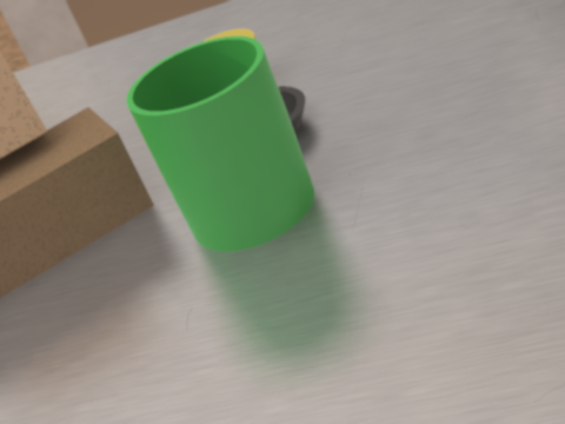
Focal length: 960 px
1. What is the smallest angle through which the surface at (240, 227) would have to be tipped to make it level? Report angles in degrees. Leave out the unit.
88
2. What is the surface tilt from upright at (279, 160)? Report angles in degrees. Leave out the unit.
1
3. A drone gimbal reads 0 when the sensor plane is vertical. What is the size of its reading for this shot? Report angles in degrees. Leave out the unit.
32
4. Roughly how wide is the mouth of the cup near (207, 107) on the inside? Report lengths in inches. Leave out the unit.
2.1
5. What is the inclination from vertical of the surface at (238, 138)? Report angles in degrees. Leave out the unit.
1
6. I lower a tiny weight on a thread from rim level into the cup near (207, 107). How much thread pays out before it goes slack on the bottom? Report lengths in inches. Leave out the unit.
2.6
